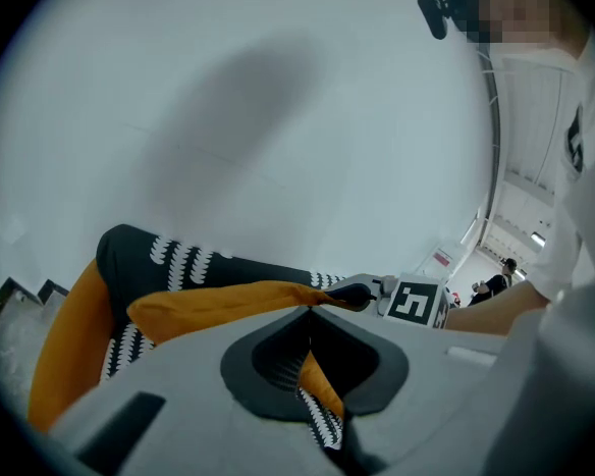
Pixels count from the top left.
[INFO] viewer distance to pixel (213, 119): 30.3 centimetres.
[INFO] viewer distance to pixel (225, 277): 49.9 centimetres.
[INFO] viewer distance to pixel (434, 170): 66.5 centimetres.
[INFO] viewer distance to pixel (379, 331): 6.7 centimetres.
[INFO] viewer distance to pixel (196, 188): 38.1 centimetres.
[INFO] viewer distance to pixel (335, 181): 51.5 centimetres.
